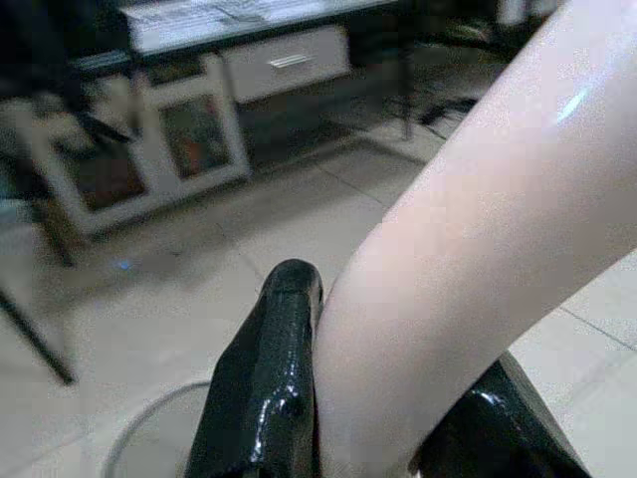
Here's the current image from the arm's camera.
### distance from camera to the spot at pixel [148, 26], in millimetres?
About 884 millimetres

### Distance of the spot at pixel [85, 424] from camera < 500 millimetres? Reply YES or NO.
NO

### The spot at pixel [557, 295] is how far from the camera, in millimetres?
About 71 millimetres

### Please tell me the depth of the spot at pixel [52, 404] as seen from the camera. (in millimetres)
About 904 millimetres

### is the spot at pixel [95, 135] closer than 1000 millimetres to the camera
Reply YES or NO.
YES

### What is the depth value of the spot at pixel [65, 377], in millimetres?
About 925 millimetres

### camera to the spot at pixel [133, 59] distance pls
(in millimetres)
About 692 millimetres

